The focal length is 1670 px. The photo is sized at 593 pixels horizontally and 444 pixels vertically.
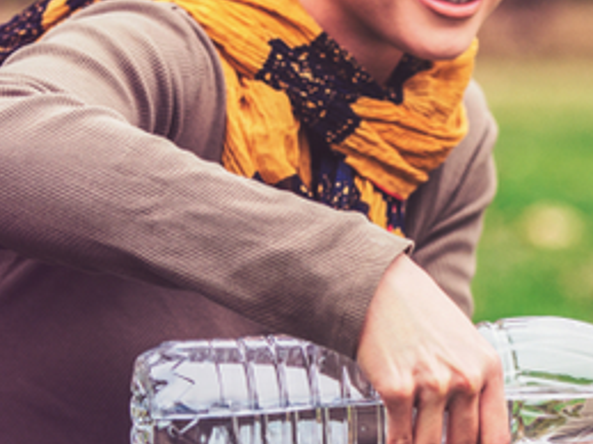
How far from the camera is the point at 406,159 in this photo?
2860 millimetres

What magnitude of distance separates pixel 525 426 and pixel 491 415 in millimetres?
766

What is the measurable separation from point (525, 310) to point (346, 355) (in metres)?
4.85

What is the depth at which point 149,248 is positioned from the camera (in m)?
2.10

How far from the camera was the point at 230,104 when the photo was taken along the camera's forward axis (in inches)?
104

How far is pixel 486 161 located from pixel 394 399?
4.15 ft

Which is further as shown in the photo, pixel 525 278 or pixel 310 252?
pixel 525 278

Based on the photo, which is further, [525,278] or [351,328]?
[525,278]

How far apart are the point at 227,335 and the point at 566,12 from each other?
31.7 meters

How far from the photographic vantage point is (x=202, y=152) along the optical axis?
264 centimetres

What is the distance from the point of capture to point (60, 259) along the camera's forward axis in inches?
86.4

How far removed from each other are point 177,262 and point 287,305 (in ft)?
0.47

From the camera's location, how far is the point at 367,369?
2.07 metres

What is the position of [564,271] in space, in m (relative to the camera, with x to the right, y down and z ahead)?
(1.24, 0.23, 7.72)

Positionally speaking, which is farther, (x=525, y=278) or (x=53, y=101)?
(x=525, y=278)

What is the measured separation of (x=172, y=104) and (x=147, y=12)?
16 centimetres

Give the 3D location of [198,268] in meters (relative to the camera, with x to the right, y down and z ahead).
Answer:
(-0.12, 0.06, 2.09)

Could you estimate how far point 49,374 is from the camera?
265 cm

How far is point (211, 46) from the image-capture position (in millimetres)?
2636

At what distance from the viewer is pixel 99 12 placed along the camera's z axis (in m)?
2.57

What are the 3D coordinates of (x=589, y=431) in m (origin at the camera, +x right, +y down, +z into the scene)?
(0.52, 0.37, 2.92)
